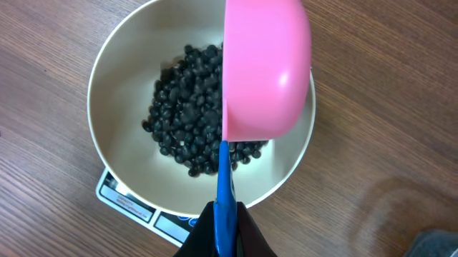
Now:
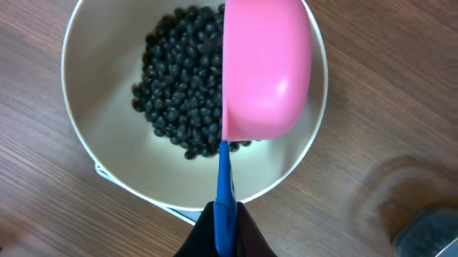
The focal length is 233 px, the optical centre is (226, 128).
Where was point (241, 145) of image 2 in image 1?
[240, 163]
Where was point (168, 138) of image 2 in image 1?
[173, 157]
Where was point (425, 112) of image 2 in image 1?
[404, 136]
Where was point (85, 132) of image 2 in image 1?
[101, 141]
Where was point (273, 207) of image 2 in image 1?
[272, 234]
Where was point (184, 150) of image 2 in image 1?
[188, 168]
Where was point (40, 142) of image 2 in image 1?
[43, 168]
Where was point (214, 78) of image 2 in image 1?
[217, 101]
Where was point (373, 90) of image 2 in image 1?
[356, 117]
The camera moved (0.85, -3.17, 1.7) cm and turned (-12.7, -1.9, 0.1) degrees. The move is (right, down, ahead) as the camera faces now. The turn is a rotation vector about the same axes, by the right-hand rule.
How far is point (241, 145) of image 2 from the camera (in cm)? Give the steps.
In image 1: (240, 163)
Lens distortion: small
Without the rotation = (240, 163) rotated by (12.7, 1.9, -0.1) degrees = (248, 111)
Disparity in y = 111 - 145 = -34 px
Pixels from centre = 111 - 128 = -17 px
Depth = (focal length * move down - pixels from centre * move ahead) / disparity = (233 * (-3.17) - (-17) * 1.7) / (-34) = (-738.61 - (-28.9)) / (-34) = -709.71 / (-34) = 20.9 cm
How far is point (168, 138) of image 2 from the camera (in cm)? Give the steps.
In image 1: (173, 157)
Lens distortion: small
Without the rotation = (173, 157) rotated by (12.7, 1.9, -0.1) degrees = (181, 105)
Disparity in y = 105 - 138 = -33 px
Pixels from centre = 105 - 128 = -23 px
Depth = (focal length * move down - pixels from centre * move ahead) / disparity = (233 * (-3.17) - (-23) * 1.7) / (-33) = (-738.61 - (-39.1)) / (-33) = -699.51 / (-33) = 21.2 cm
